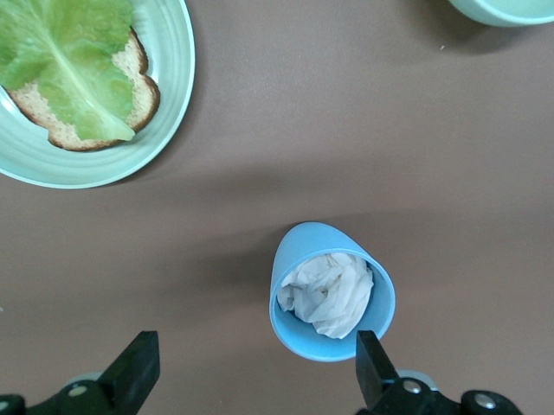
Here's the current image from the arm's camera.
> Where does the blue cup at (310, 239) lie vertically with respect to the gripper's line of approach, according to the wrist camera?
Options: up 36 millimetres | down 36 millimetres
up 36 millimetres
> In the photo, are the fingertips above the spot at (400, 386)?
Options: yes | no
yes
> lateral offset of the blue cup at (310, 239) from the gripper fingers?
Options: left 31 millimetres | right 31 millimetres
right 31 millimetres
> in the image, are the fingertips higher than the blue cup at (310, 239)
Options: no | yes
no
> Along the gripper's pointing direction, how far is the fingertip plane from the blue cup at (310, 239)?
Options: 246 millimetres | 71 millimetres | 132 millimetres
71 millimetres
